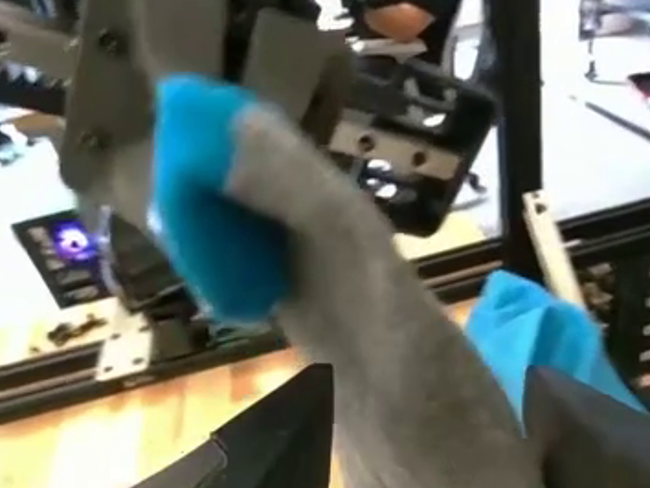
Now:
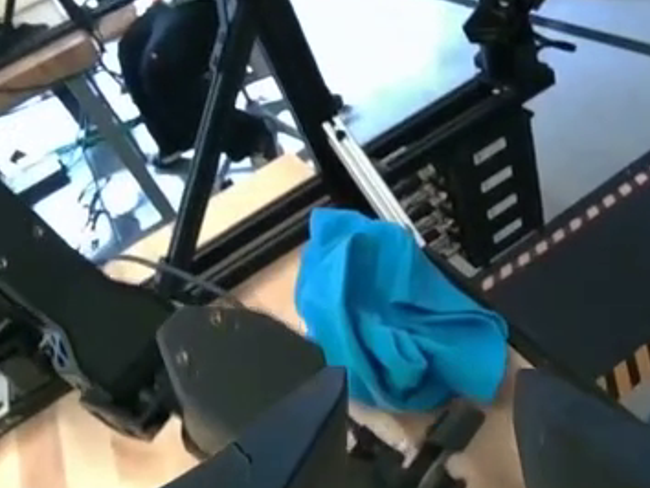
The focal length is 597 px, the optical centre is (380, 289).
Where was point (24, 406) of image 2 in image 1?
[163, 368]
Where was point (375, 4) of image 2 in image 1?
hidden
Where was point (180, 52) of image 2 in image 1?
hidden
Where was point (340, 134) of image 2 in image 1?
[540, 207]
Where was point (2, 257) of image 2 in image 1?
moved
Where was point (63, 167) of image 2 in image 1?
hidden
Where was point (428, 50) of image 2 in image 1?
[576, 158]
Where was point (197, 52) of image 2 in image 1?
hidden
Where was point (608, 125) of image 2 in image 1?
out of view
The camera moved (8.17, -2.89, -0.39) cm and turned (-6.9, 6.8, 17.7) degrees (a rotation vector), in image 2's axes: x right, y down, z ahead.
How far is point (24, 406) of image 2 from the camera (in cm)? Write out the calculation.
In image 1: (163, 368)
Lens distortion: small
Corrected for the turn = (163, 368) rotated by (6.9, -6.8, -17.7) degrees = (109, 374)
Shift in x = 109 - 24 = 85 px
Pixels from centre = 109 - 380 = -271 px
Depth = (focal length · move right - pixels from centre · move ahead) / shift = (597 · 8.17 - (-271) · (-0.39)) / 85 = (4877.49 - 105.69) / 85 = 4771.8 / 85 = 56.1 cm
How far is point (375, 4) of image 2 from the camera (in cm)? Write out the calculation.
In image 1: hidden, so can't triangulate
Estimated depth ≈ 314.7 cm
